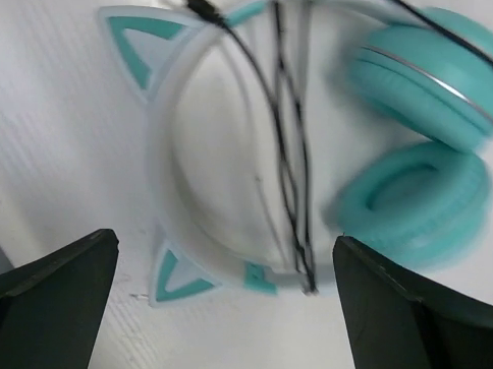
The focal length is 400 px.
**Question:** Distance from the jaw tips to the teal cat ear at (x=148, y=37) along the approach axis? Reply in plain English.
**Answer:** Counting only the direction the gripper points, the teal cat ear at (x=148, y=37) is ahead of the jaw tips by 0.119 m.

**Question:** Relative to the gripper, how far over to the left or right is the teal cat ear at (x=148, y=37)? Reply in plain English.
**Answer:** I need to move sideways to line up with the teal cat ear at (x=148, y=37), and the move is 0.044 m left.

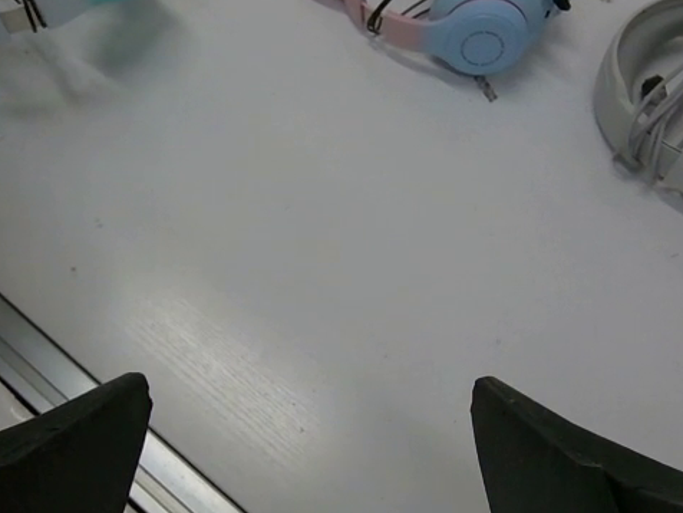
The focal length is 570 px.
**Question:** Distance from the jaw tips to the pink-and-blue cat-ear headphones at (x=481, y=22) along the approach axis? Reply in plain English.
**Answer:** Counting only the direction the gripper points, the pink-and-blue cat-ear headphones at (x=481, y=22) is ahead of the jaw tips by 0.362 m.

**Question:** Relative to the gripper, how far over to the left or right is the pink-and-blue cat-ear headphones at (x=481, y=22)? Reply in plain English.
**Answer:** I need to move sideways to line up with the pink-and-blue cat-ear headphones at (x=481, y=22), and the move is 0.118 m right.

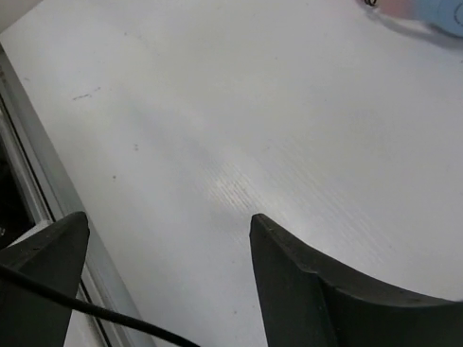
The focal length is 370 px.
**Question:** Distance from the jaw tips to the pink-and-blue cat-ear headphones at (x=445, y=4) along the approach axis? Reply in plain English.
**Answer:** Counting only the direction the gripper points, the pink-and-blue cat-ear headphones at (x=445, y=4) is ahead of the jaw tips by 0.224 m.

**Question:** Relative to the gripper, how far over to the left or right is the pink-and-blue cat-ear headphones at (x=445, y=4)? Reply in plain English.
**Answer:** I need to move sideways to line up with the pink-and-blue cat-ear headphones at (x=445, y=4), and the move is 0.223 m right.

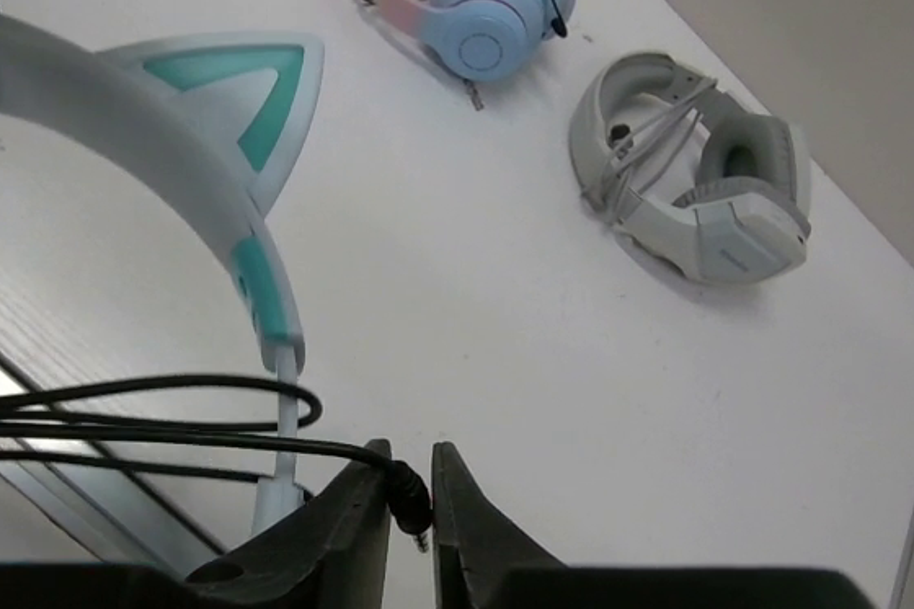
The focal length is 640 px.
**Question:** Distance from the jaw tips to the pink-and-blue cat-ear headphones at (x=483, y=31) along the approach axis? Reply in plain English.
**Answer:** Counting only the direction the gripper points, the pink-and-blue cat-ear headphones at (x=483, y=31) is ahead of the jaw tips by 0.410 m.

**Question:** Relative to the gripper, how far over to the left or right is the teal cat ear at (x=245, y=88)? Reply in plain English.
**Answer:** I need to move sideways to line up with the teal cat ear at (x=245, y=88), and the move is 0.038 m left.

